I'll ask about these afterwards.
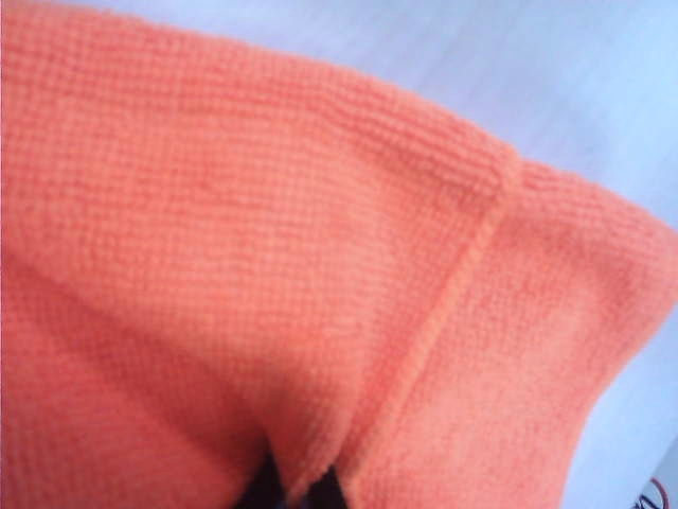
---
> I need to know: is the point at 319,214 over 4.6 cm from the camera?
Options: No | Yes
Yes
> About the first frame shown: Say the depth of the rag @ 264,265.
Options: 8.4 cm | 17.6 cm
8.4 cm
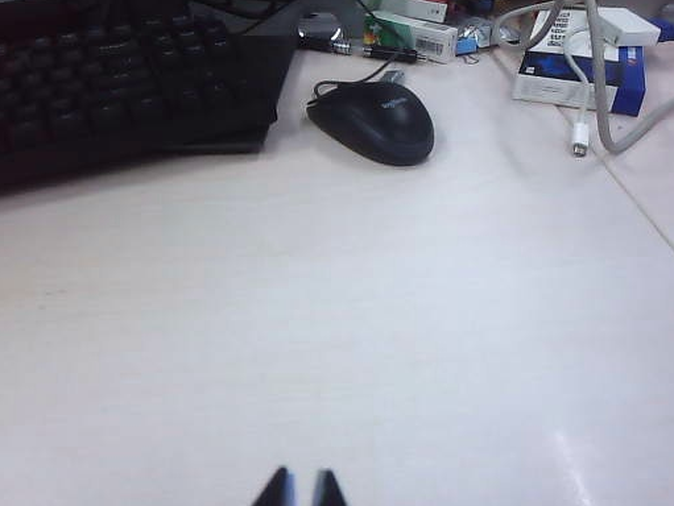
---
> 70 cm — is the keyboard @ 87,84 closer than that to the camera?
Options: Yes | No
Yes
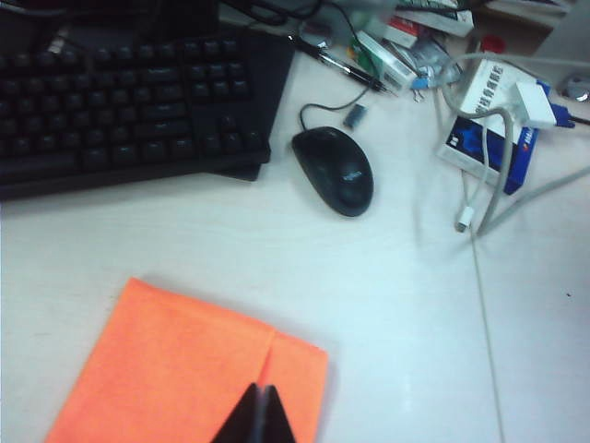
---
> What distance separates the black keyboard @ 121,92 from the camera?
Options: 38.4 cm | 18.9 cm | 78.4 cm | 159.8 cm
38.4 cm
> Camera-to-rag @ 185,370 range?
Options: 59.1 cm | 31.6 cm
31.6 cm
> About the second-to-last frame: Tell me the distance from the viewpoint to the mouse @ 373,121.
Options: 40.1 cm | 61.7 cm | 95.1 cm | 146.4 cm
40.1 cm
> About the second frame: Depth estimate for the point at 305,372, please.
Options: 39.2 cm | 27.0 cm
27.0 cm
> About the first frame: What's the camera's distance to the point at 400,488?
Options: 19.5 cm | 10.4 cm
10.4 cm
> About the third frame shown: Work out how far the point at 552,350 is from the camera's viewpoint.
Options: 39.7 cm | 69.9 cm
39.7 cm
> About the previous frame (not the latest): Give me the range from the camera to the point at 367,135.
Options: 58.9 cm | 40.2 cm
40.2 cm
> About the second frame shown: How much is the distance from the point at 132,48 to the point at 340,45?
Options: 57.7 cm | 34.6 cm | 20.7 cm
20.7 cm
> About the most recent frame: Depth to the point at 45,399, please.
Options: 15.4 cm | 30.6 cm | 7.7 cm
30.6 cm
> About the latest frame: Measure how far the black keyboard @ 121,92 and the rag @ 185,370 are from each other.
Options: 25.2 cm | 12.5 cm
25.2 cm
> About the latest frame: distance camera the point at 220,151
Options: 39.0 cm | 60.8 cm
39.0 cm
